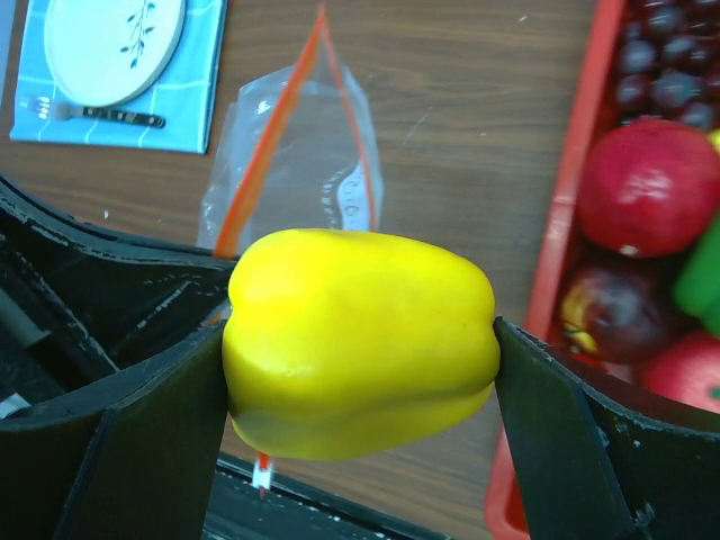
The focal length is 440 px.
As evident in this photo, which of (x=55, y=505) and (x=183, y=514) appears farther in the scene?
(x=183, y=514)

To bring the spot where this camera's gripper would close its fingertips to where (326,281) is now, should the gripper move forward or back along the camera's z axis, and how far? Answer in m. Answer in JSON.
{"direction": "back", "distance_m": 0.031}

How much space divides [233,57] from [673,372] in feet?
1.543

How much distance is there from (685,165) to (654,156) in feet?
0.049

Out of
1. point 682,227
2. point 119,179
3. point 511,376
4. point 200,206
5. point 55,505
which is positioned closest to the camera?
point 55,505

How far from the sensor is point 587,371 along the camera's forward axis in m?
0.097

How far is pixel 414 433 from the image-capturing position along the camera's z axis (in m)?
0.136

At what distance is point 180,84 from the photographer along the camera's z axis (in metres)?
0.471

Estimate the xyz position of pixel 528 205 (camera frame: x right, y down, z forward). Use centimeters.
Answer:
(12.7, -5.7, 35.1)

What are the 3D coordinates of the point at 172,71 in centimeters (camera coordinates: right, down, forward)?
(-21.3, -22.3, 47.6)

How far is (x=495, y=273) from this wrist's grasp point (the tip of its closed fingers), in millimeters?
235

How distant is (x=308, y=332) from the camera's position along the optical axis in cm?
11.3

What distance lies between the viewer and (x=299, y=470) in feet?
1.360

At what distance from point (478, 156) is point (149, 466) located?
33.8 cm

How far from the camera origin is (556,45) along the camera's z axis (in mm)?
347

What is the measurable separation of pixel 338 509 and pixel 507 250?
27.4 cm

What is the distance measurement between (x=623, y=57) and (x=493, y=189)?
0.405 feet

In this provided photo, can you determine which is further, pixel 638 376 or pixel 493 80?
pixel 493 80

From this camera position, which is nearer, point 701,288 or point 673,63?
point 701,288

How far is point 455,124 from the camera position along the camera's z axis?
1.224 feet

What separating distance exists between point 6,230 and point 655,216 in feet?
0.908

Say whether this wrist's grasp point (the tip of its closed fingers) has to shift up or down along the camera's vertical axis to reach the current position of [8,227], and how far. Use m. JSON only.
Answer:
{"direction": "up", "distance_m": 0.034}

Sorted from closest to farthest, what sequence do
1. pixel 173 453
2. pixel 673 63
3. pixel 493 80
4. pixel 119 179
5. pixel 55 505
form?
pixel 55 505
pixel 173 453
pixel 673 63
pixel 493 80
pixel 119 179

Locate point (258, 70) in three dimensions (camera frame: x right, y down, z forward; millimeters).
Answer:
(-112, -209, 443)

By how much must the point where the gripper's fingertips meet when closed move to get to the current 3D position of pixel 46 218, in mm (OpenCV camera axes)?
(-112, -38, 4)

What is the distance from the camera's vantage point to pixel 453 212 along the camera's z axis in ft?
1.219

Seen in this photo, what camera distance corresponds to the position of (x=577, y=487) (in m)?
0.087
